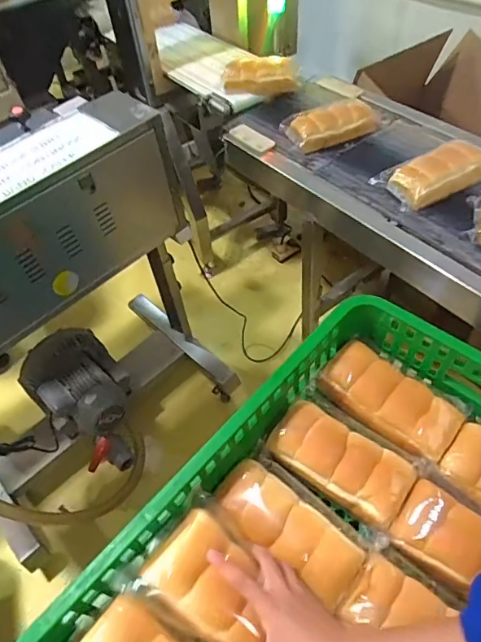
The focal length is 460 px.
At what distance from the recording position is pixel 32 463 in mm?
1302

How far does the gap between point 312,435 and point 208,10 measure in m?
1.578

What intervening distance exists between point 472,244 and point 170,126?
1042mm

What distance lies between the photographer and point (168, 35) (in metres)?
1.668

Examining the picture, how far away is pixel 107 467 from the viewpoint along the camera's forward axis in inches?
53.34

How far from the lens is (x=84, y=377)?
124.4 centimetres

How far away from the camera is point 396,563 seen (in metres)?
0.523

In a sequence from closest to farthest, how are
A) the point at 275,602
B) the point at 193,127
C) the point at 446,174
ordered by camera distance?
the point at 275,602, the point at 446,174, the point at 193,127

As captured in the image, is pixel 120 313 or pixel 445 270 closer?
pixel 445 270

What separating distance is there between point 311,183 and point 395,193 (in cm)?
19.4

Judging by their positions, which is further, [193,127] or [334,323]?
[193,127]

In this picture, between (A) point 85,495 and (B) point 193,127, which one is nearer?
(A) point 85,495

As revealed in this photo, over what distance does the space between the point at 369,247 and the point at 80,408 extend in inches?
32.88

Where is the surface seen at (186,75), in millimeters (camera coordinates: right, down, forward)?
(-165, -755, 1401)

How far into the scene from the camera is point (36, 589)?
1215 mm

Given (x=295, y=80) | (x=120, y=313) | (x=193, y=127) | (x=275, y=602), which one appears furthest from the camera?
(x=120, y=313)

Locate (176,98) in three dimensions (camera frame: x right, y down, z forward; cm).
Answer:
(-20.8, -72.2, 147.6)

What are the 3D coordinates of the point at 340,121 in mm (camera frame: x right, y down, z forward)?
(239, -477, 1090)

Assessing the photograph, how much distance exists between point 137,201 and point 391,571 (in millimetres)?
888

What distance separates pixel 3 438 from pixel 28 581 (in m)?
0.454

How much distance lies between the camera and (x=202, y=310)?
162.9 cm

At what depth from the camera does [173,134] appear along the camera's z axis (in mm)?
1528

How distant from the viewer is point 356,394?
2.105 ft
